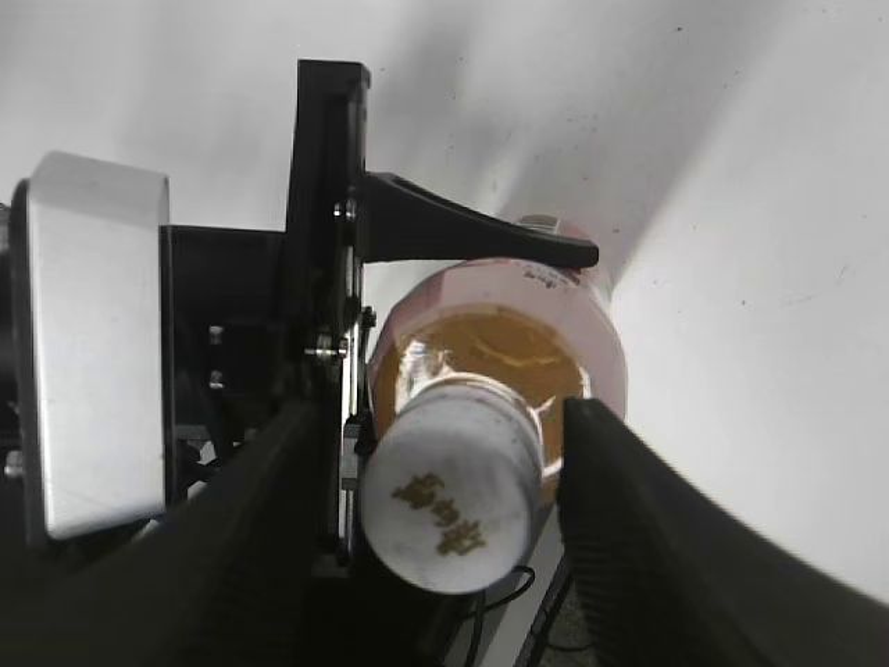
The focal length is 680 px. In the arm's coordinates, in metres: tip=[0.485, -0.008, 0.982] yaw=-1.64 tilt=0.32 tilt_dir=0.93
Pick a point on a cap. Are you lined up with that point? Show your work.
Cap: at (452, 502)
Going straight down, the gripper lands at: (441, 451)
Gap right in the picture: about 0.006 m
Gap up in the picture: about -0.002 m
Picture right, in the arm's axes = (cos(yaw), sin(yaw)) = (cos(-1.64), sin(-1.64)) = (-0.069, -0.998)
Picture up, in the arm's axes = (-sin(yaw), cos(yaw)) = (0.998, -0.069)
Move = gap right * picture right + gap up * picture up = 0.006 * (-0.069, -0.998) + (-0.002) * (0.998, -0.069) = (-0.002, -0.006) m
Goal = tip + move = (0.485, -0.008) + (-0.002, -0.006) = (0.483, -0.014) m
Length of the move = sqrt((-0.002)^2 + (-0.006)^2) = 0.006 m
Lined up (within 0.02 m)? 0.006 < 0.02, so yes
